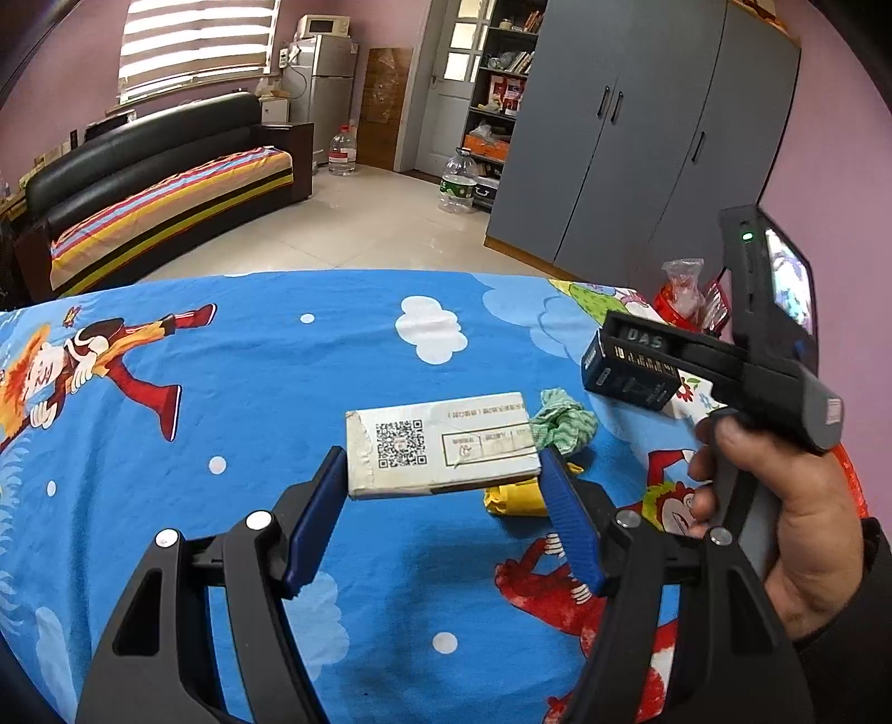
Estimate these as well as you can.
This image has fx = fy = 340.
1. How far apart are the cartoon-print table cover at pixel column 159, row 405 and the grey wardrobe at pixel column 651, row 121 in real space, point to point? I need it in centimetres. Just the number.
174.8
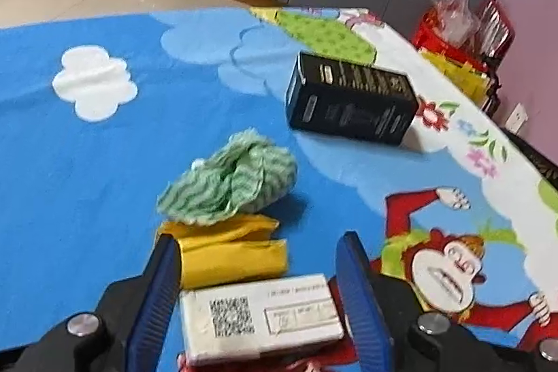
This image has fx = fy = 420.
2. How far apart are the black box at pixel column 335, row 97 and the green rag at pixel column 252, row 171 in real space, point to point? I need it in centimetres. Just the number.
9.4
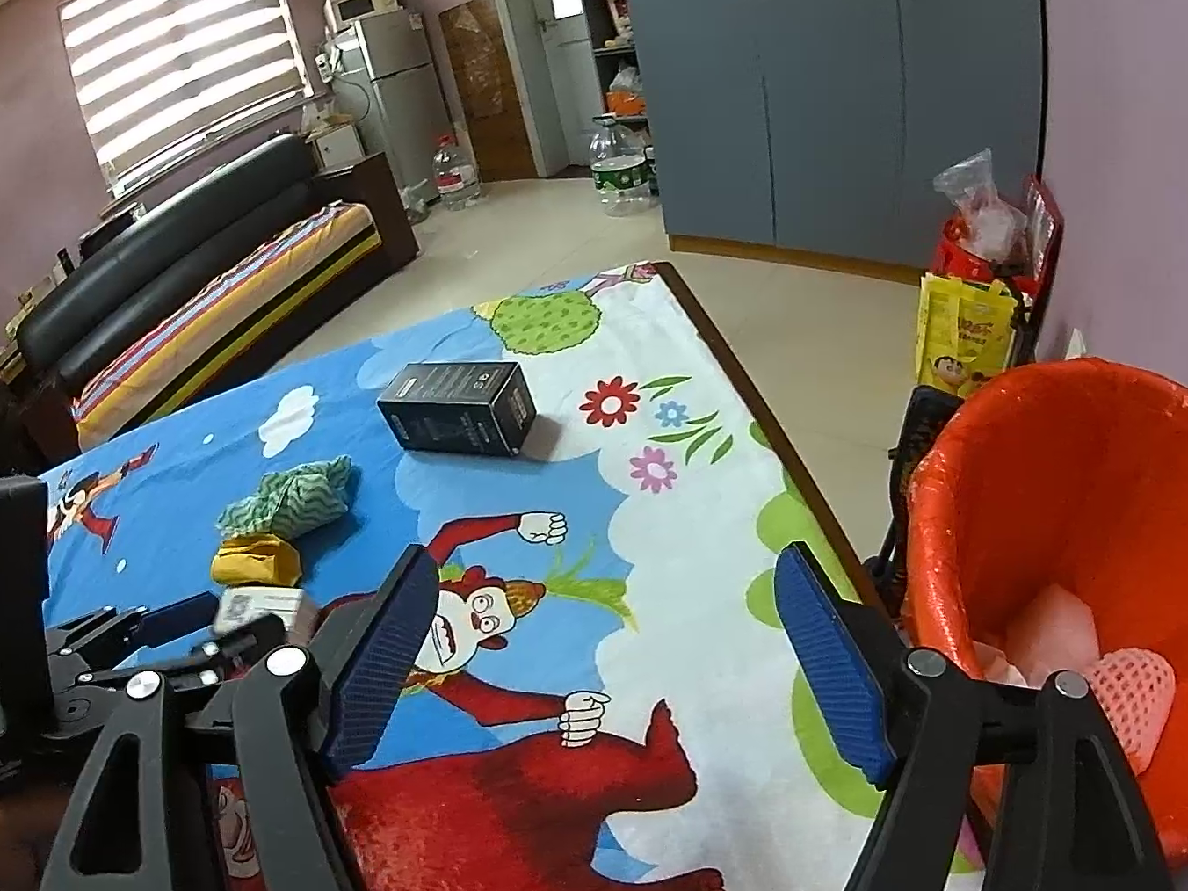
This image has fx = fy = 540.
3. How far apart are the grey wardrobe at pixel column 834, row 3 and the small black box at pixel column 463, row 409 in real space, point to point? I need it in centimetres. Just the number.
146.2
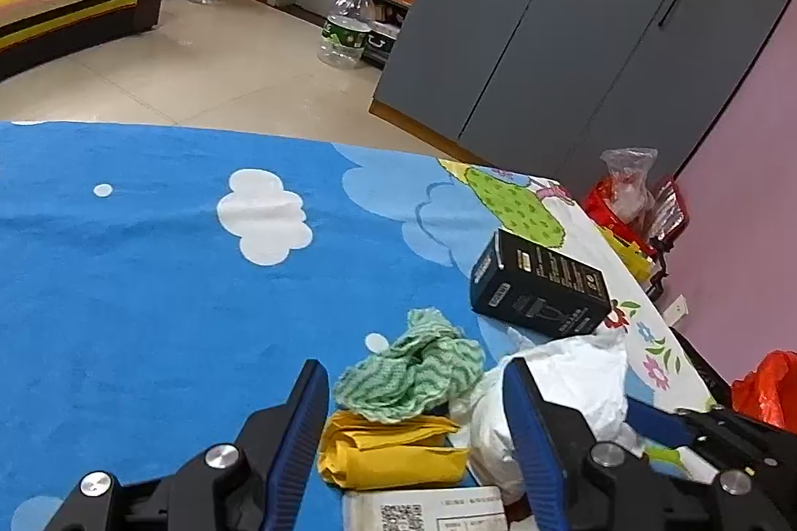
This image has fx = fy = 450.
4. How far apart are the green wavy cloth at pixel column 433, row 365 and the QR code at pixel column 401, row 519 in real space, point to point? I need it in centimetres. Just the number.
6.7
